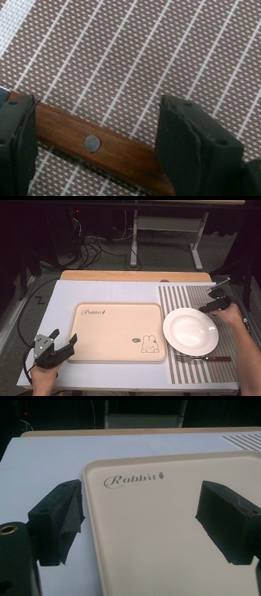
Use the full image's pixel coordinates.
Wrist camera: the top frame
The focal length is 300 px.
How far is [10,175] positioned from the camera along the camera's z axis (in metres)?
0.065

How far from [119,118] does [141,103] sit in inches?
0.43

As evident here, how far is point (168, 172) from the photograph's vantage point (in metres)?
0.092

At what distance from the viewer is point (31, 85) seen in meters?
0.118

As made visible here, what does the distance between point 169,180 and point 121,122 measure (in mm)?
39

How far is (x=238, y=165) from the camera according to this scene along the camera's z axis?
0.241ft

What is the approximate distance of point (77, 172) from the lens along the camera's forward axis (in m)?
0.116

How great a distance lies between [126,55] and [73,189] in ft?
0.196

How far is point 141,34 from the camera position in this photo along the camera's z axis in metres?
0.130

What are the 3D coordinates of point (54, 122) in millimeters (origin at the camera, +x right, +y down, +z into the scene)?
(-28, 9, 107)

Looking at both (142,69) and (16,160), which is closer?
(16,160)

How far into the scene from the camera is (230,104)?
0.132 metres

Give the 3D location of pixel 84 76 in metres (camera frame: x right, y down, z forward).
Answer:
(-0.019, -0.009, 0.123)

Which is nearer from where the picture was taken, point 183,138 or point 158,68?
point 183,138

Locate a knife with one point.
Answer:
(85, 146)

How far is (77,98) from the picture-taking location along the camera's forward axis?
0.121 meters

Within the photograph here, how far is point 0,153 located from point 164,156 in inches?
2.02
